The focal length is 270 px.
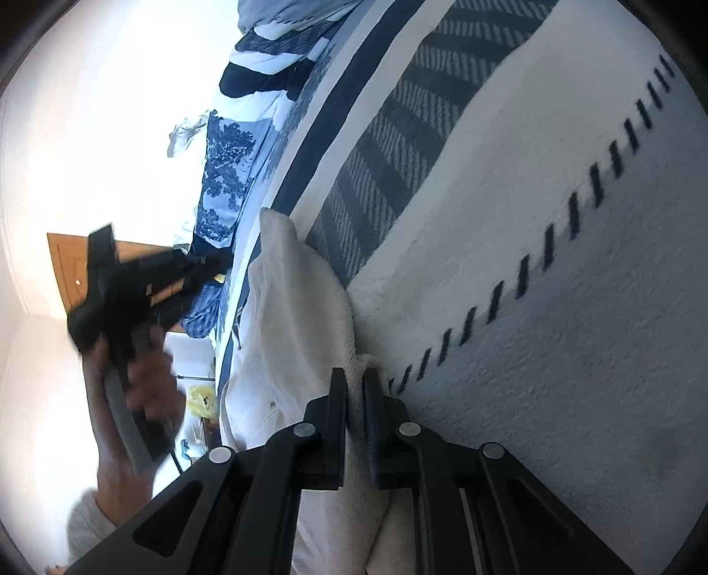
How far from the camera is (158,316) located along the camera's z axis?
0.548 ft

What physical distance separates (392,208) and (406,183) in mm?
16

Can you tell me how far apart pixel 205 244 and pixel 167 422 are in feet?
2.466

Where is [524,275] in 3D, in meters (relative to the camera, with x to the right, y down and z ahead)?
(0.056, -0.010, 0.074)

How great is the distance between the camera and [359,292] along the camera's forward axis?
15.6 cm

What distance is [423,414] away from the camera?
0.104 metres

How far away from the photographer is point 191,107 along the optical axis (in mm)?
1010

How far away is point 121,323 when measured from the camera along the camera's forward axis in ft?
0.418

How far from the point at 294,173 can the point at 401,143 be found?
213 mm

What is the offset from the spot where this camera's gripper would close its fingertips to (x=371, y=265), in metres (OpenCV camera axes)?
(0.011, -0.059, 0.019)

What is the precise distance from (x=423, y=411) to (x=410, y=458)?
1.40 inches

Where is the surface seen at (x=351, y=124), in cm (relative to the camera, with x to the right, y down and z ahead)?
(0.2, -15.3, 19.3)

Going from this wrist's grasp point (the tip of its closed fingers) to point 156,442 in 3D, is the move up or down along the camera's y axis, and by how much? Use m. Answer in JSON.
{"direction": "down", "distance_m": 0.057}

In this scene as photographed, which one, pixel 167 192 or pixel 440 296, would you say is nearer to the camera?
pixel 440 296

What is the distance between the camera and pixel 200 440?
1.417 m

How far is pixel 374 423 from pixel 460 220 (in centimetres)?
8.2

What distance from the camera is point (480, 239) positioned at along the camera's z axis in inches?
3.54

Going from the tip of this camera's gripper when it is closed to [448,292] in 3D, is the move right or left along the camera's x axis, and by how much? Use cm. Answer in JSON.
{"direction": "right", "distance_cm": 3.8}

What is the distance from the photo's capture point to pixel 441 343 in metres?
0.102

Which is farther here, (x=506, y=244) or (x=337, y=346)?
(x=337, y=346)

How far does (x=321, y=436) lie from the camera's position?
0.081 metres

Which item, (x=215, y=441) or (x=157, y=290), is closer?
(x=157, y=290)

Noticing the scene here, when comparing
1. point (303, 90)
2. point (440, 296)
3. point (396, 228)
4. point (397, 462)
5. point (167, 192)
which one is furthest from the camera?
point (167, 192)

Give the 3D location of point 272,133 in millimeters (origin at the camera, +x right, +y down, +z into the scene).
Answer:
(-172, -387, 506)

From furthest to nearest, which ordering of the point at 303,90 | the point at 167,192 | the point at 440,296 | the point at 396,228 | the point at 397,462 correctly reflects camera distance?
the point at 167,192, the point at 303,90, the point at 396,228, the point at 440,296, the point at 397,462

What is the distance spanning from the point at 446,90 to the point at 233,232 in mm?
759

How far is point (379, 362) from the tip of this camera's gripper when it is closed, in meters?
0.018
